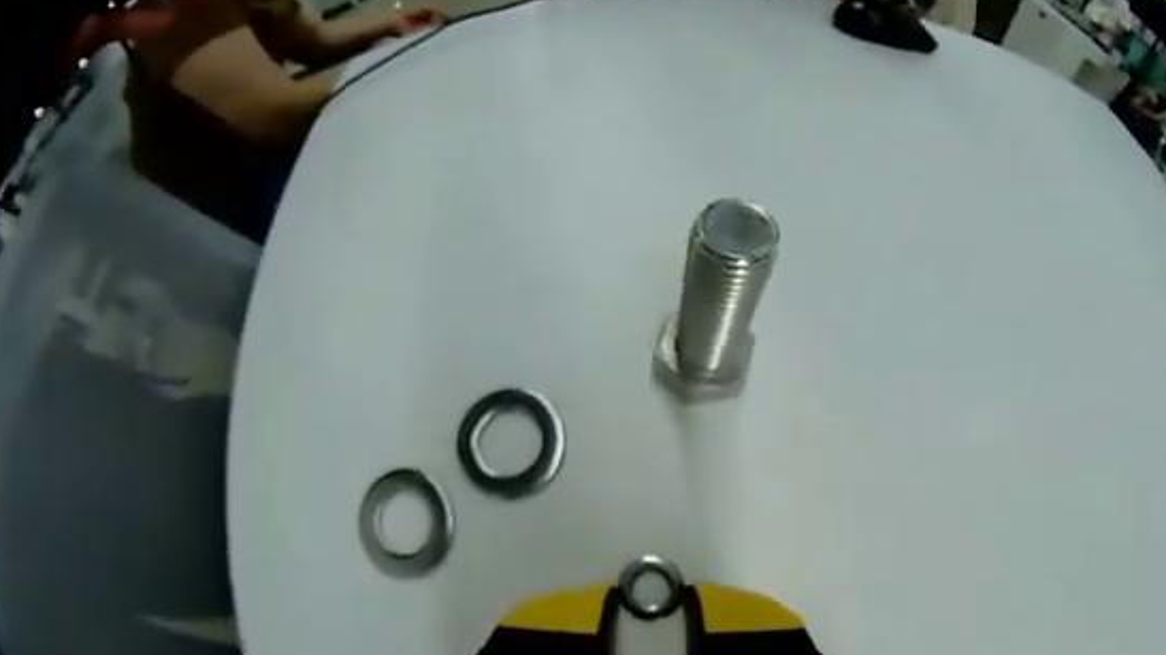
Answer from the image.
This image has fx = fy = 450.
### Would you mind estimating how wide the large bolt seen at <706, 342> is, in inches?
Roughly 0.7 in

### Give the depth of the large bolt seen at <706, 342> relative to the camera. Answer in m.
Roughly 0.120 m

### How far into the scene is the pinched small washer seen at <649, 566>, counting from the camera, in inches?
Roughly 5.0 in

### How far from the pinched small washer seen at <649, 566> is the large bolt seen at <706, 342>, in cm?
Roughly 6.7 cm

